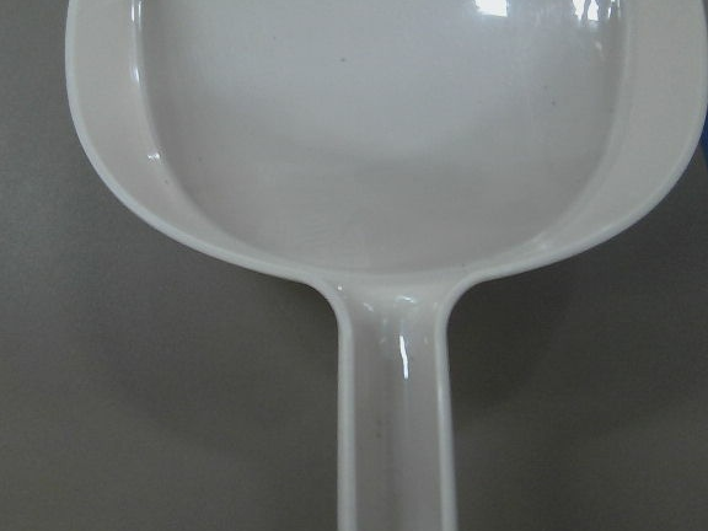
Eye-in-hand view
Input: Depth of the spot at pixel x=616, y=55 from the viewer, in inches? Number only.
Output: 8.9
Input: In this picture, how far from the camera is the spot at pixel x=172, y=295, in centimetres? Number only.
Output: 25.6
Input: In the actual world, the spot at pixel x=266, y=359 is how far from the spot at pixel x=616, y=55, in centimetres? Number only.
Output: 18.9
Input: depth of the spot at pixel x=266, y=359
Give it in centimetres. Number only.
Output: 24.8
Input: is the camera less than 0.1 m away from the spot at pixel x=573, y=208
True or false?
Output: false
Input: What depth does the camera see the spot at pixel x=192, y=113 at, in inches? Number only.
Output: 9.0
